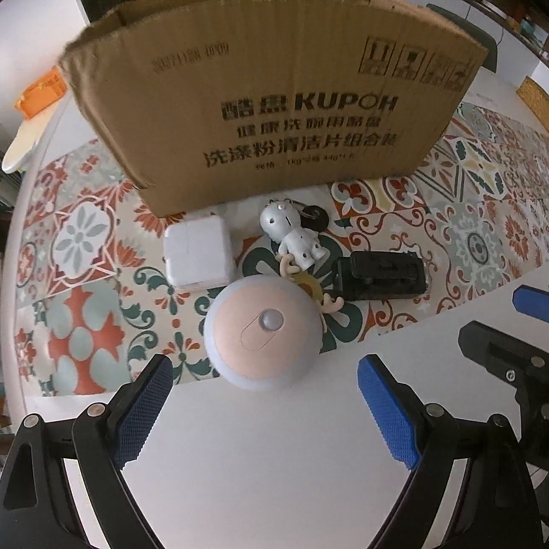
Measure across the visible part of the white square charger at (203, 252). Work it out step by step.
Physical span ≈ 4.4 cm
Endpoints: (164, 260), (232, 247)
Span in the image = √((232 - 164)² + (260 - 247)²) = 69 px
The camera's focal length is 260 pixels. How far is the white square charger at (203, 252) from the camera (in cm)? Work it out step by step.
Distance from the camera = focal length × physical span / span in the image = 260 × 4.4 / 69 = 16.6 cm
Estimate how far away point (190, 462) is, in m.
0.15
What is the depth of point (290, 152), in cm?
15.0
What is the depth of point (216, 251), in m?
0.16
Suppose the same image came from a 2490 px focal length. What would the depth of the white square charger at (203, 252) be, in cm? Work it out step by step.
Distance from the camera = focal length × physical span / span in the image = 2490 × 4.4 / 69 = 158.8 cm
